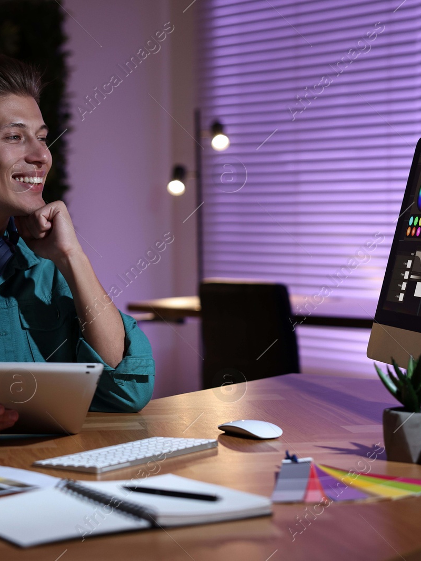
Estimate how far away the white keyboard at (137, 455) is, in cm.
115.9
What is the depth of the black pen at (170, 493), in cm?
94.9
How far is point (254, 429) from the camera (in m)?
1.302
